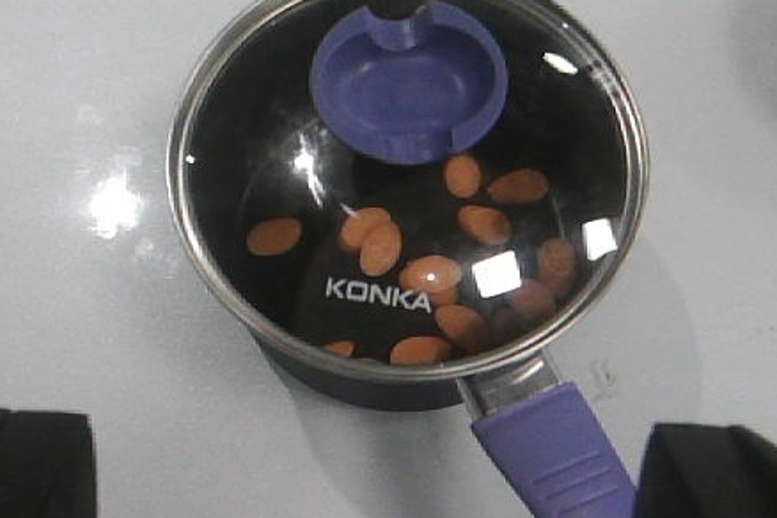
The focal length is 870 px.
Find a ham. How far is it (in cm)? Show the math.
Location: (437, 274)
Opposite edges: (401, 273), (462, 273)
Size in the image = 462 - 401 = 61 px
Actual size ~ 2.6 cm
Distance from the camera = focal length * actual size / size in the image = 870 * 2.6 / 61 = 37.1 cm
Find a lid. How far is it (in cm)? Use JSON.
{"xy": [258, 156], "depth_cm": 38.7}
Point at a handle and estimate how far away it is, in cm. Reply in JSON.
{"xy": [575, 485], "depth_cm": 26.6}
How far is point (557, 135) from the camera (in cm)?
35.0
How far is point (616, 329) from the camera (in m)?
0.381
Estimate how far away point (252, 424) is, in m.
0.370
